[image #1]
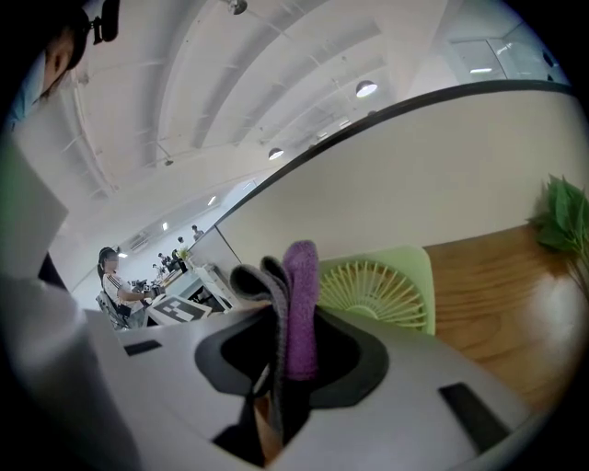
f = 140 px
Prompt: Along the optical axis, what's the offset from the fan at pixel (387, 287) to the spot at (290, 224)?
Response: By about 29.1 centimeters.

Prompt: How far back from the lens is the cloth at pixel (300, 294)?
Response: 9.2 centimeters or so.

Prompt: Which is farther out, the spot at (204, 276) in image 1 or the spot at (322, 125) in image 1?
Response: The more distant is the spot at (322, 125) in image 1.

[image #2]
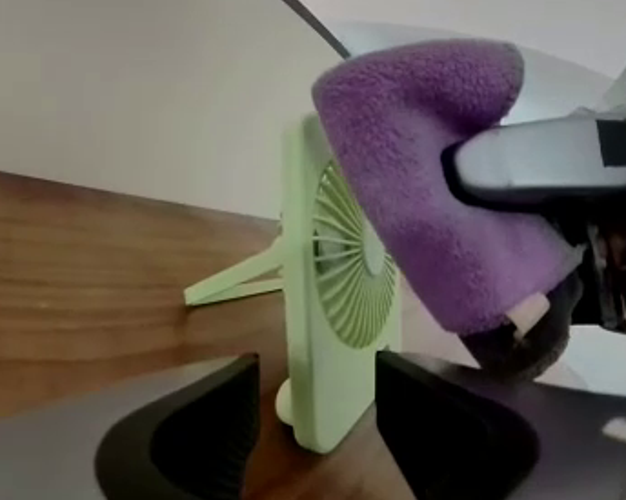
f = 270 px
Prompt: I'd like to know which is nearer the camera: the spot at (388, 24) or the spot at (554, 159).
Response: The spot at (554, 159), by the look of it.

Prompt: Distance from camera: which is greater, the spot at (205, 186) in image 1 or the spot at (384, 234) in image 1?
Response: The spot at (205, 186) in image 1 is the more distant one.

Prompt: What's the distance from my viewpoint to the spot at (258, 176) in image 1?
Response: I'd say 466.8 centimeters.

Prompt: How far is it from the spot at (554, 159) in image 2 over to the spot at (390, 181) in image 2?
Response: Somewhere around 6.9 centimeters.

